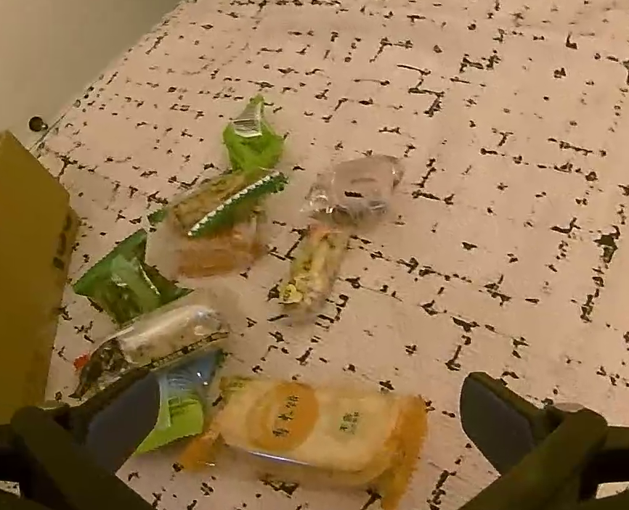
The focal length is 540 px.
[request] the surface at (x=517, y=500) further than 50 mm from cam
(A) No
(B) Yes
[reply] (B) Yes
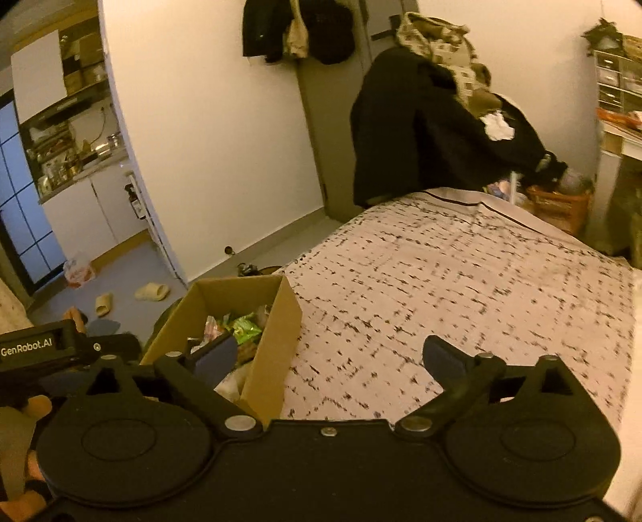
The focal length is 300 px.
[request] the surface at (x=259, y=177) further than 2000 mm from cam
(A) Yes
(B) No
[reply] (B) No
